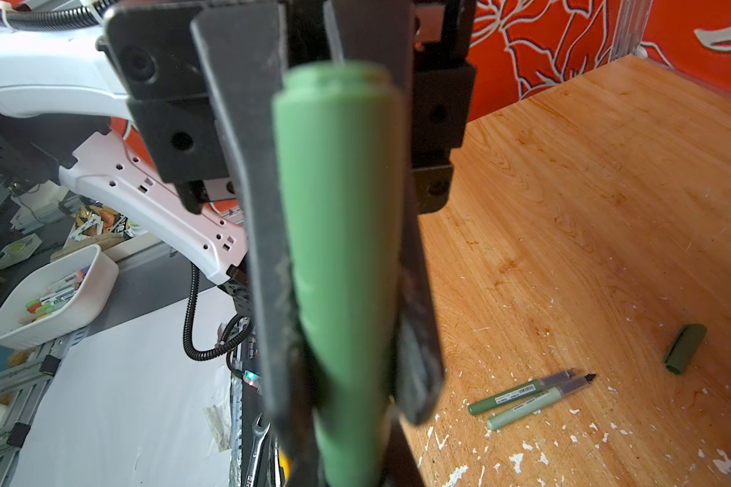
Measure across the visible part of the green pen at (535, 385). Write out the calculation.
True size: about 12.0 cm
Edge pixels: (468, 411), (575, 371)
Apparent size = sqrt((575 - 468)^2 + (411 - 371)^2) = 114 px
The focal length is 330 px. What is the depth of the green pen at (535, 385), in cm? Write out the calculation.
Depth = focal length * true size / apparent size = 330 * 12.0 / 114 = 34.7 cm
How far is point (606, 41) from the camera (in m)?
0.69
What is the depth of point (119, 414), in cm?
51.3
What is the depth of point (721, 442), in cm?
29.5
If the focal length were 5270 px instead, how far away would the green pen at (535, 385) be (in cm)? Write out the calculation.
Depth = focal length * true size / apparent size = 5270 * 12.0 / 114 = 554.7 cm
